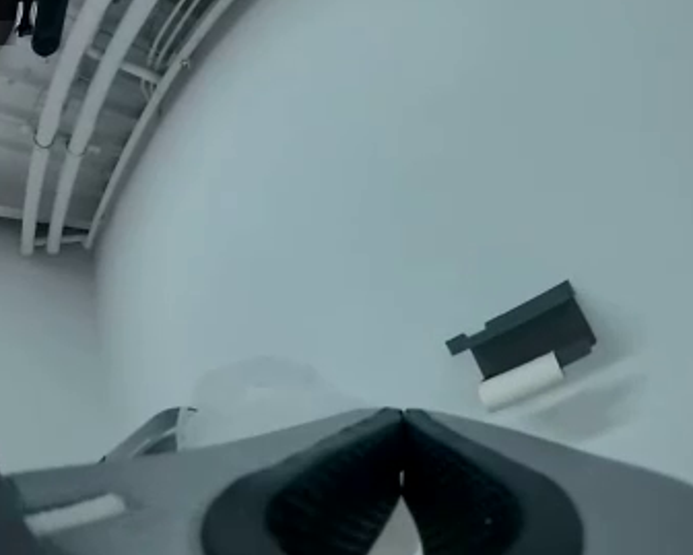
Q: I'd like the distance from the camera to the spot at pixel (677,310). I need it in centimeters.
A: 28.8 cm
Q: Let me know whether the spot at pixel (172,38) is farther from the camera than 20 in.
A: yep
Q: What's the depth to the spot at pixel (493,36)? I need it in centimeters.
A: 45.6 cm
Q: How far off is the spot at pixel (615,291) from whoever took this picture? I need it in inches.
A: 13.6 in
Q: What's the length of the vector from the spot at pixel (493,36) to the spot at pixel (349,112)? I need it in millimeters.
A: 351 mm
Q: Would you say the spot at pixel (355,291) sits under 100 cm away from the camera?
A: yep
